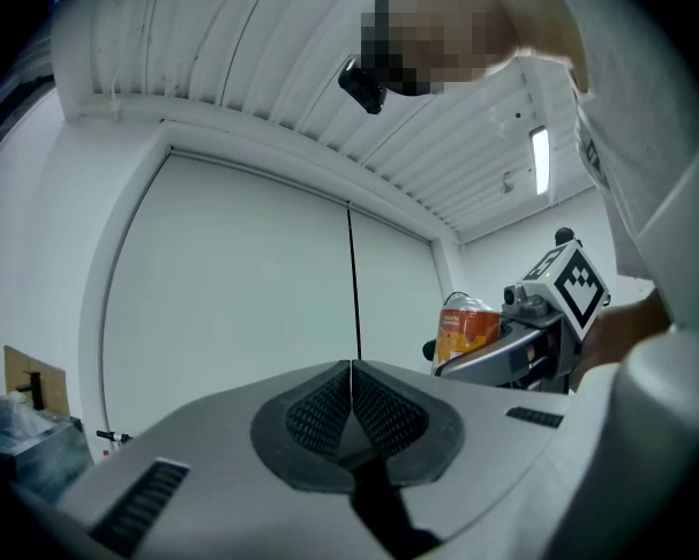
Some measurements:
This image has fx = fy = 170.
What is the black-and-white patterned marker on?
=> A white cube on the other gripper
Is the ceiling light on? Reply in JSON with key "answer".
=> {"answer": "yes"}
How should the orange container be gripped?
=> Hold it around its sides with a gentle, steady grip and keep it upright.
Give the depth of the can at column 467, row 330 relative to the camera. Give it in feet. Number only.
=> 0.5
